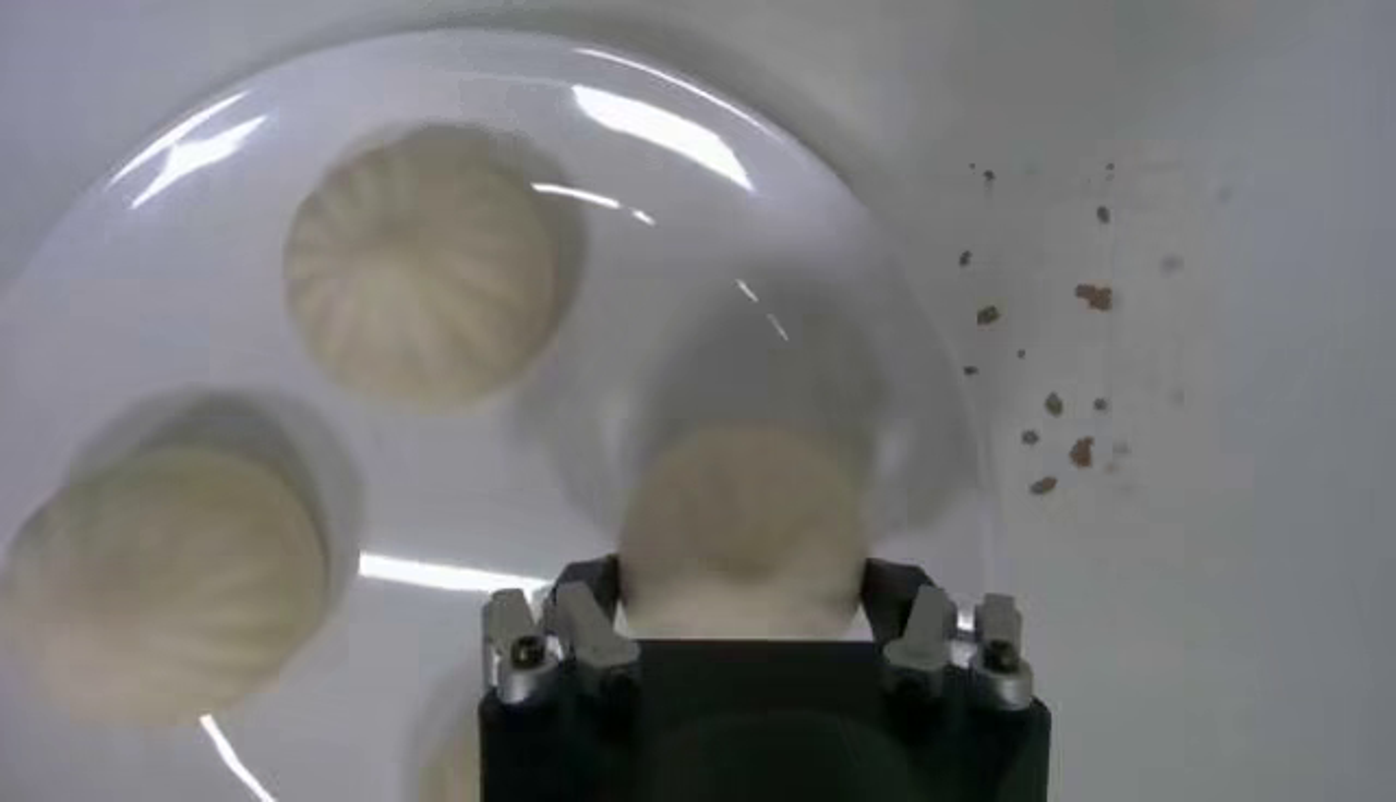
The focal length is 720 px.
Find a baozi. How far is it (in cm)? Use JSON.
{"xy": [162, 578], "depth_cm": 19.3}
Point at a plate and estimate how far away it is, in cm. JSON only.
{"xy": [744, 317], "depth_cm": 24.3}
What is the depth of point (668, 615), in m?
0.225
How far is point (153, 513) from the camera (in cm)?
19.8
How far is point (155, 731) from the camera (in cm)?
23.0
